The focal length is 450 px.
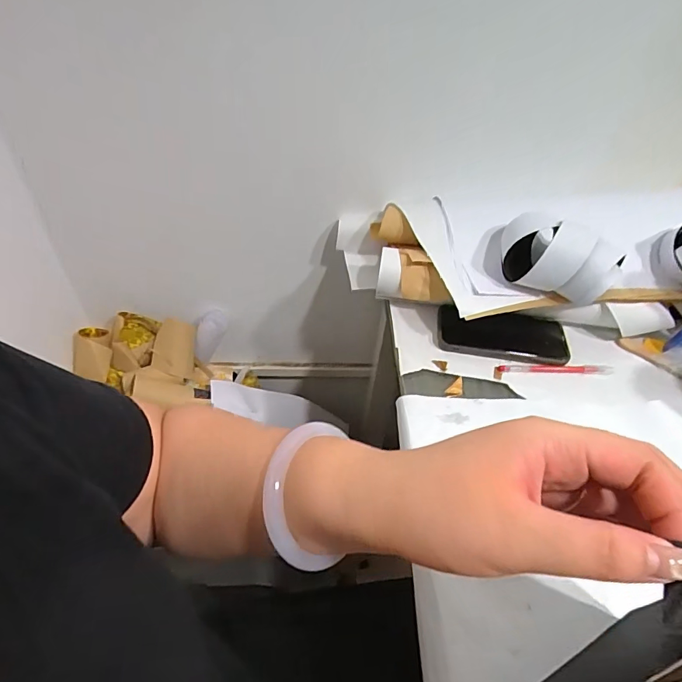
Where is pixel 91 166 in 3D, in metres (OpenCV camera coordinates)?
(-0.310, -0.217, 0.555)

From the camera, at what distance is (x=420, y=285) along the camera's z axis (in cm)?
58.0

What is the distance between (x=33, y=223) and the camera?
661 millimetres

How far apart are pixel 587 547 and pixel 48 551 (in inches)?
8.52

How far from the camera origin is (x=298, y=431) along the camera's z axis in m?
0.280

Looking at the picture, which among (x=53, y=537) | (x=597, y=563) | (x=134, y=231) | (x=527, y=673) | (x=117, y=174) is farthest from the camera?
(x=134, y=231)

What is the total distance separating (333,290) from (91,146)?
41.6cm

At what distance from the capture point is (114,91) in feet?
1.372

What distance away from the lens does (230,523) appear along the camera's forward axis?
0.291 m

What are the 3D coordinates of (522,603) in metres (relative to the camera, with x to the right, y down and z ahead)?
(0.153, 0.221, 0.377)

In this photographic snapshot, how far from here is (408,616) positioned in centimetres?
51.3

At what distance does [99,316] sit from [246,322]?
267 millimetres

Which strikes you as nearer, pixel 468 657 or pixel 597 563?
pixel 597 563

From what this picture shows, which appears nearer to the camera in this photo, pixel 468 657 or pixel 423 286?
pixel 468 657

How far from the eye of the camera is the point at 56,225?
0.663 m

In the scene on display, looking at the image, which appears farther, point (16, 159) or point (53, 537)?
point (16, 159)

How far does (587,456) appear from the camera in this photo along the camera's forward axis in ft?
0.614

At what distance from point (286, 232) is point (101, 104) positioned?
29.7 cm

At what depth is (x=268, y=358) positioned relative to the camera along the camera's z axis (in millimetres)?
940

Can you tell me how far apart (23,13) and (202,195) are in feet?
0.822

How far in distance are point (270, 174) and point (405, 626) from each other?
0.548m

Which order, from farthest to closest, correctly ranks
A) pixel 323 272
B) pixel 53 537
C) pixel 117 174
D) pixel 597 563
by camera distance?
pixel 323 272 > pixel 117 174 > pixel 53 537 > pixel 597 563

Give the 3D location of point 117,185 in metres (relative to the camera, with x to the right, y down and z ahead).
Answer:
(-0.292, -0.202, 0.583)
